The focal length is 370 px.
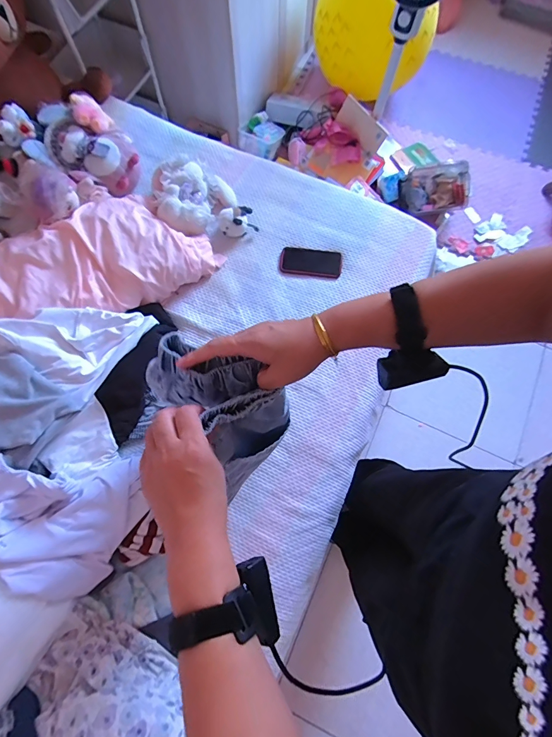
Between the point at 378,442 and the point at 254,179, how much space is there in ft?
3.391

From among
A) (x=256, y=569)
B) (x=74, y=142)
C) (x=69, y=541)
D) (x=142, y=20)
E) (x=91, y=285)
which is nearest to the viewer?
(x=256, y=569)

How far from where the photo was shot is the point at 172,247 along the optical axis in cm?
96.4

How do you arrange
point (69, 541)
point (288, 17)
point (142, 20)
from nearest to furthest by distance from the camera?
1. point (69, 541)
2. point (142, 20)
3. point (288, 17)

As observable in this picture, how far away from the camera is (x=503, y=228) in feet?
5.697

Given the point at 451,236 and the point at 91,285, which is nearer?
the point at 91,285

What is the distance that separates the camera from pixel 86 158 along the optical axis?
1052 mm

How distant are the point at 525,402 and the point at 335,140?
142.2cm

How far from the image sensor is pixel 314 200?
1.153 meters

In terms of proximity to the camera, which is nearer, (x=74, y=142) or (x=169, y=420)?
(x=169, y=420)

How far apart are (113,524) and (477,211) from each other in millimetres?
1988

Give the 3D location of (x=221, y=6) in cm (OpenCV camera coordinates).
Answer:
(-19.2, -127.1, 129.7)

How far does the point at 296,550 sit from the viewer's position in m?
0.856

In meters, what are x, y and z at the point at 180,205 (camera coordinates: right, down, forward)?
(-0.266, -0.452, 1.025)

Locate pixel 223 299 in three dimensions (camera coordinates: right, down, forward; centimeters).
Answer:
(-14.9, -19.5, 104.1)

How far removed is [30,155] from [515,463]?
189.7 centimetres

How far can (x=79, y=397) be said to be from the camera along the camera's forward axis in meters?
0.863

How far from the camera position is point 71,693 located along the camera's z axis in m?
0.666

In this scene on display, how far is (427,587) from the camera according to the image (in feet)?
1.371

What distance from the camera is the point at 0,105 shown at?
108.1cm

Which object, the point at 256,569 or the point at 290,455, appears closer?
the point at 256,569

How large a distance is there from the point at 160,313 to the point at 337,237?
56.6 centimetres

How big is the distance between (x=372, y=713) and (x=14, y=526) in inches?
50.98
